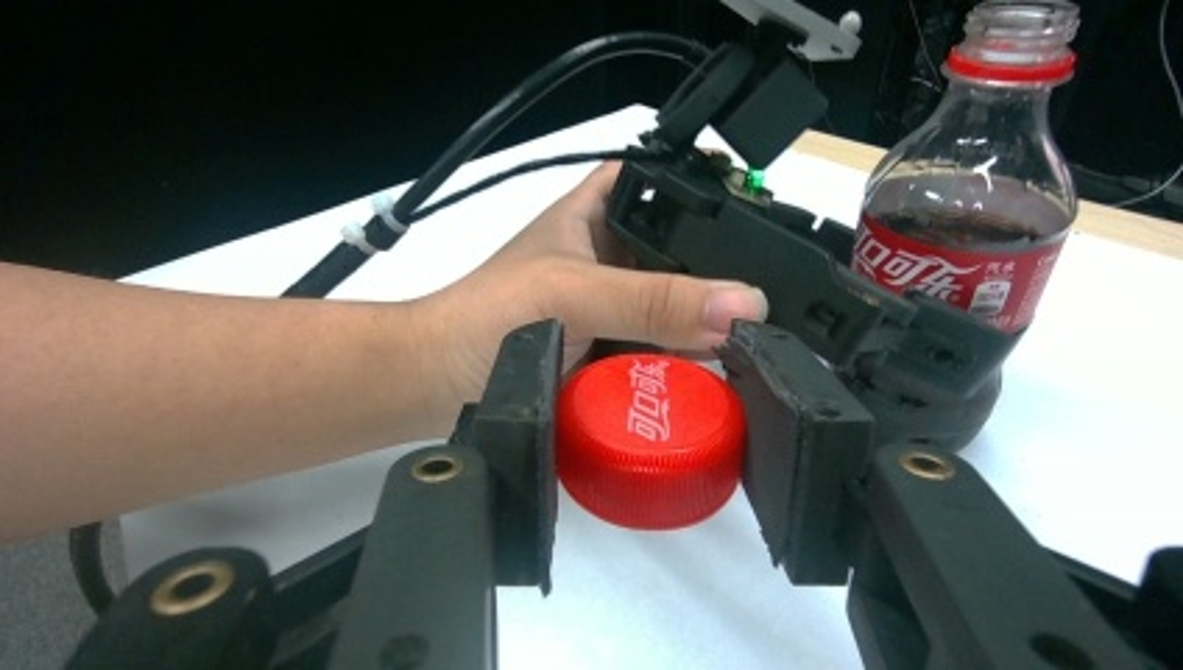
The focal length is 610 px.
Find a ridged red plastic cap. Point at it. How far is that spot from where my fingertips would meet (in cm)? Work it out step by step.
Where the fingertips would meet: pixel (638, 369), depth ≈ 11.2 cm
Ridged red plastic cap: pixel (648, 442), depth ≈ 8.4 cm
Forward = object depth − fingertip depth = 8.4 − 11.2 = -2.8 cm
Right of the fingertips ≈ -0.1 cm
Down from the fingertips ≈ 0.8 cm
Distance = √(forward² + right² + down²) = √((-2.8)² + (-0.1)² + 0.8²) = 2.9 cm
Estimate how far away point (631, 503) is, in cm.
8.4
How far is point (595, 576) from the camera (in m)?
0.212
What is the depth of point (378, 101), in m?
1.038
